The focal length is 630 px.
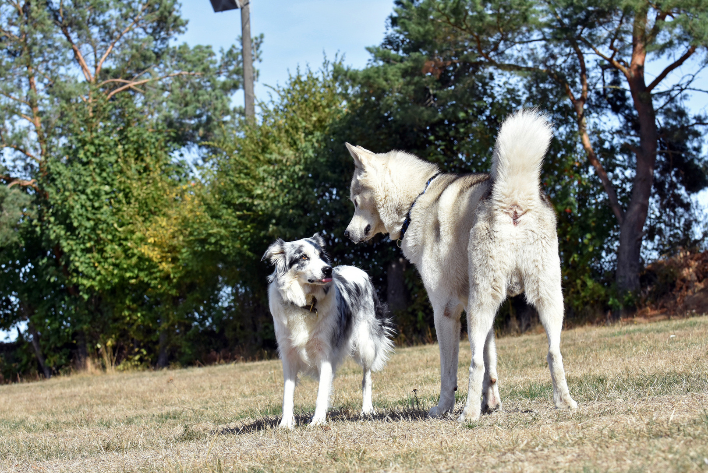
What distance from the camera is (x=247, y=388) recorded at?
8.98 m

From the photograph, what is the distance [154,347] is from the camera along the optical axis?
18.3 metres

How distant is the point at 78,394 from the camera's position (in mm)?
10898

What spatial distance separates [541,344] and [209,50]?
20572 mm

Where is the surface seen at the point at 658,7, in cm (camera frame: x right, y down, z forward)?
(590, -444, 1213)

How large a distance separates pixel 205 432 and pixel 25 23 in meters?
21.1

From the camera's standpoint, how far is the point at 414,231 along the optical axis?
4.98m

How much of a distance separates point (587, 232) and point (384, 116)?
5397 millimetres

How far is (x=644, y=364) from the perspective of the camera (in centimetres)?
623

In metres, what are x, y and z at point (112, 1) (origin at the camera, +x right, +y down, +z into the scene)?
(-9.13, -8.89, 23.69)

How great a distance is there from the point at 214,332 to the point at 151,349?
220 centimetres

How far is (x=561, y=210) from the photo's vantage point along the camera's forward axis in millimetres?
13688

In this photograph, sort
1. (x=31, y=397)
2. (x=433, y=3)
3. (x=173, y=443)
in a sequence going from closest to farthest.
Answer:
(x=173, y=443) < (x=31, y=397) < (x=433, y=3)

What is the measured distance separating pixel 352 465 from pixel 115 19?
24.5m

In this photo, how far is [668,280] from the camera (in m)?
13.9

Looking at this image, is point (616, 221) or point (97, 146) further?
point (97, 146)

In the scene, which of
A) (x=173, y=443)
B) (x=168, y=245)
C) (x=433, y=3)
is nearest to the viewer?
(x=173, y=443)

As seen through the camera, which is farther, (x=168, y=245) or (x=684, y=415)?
(x=168, y=245)

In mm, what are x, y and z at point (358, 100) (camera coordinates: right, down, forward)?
(116, -3430, 15820)

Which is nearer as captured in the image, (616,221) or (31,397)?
(31,397)

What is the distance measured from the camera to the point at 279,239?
6105mm

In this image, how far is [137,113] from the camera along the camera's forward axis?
20.1 metres

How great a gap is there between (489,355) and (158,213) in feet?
48.3
